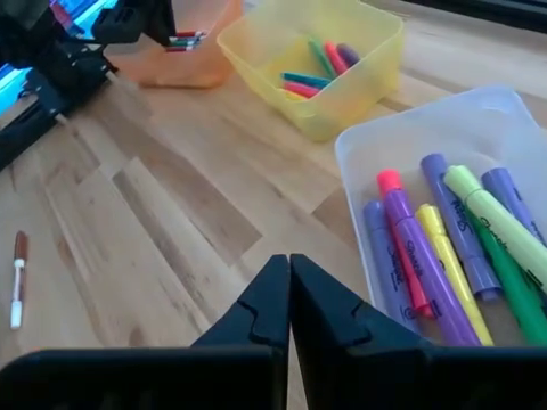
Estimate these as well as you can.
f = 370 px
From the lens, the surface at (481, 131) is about 31.2 centimetres away.
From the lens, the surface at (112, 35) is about 39.4 centimetres away.
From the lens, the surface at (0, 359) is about 37.8 centimetres away.
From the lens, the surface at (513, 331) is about 24.1 centimetres away.
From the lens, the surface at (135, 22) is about 39.2 centimetres away.
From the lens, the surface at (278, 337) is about 6.1 centimetres away.
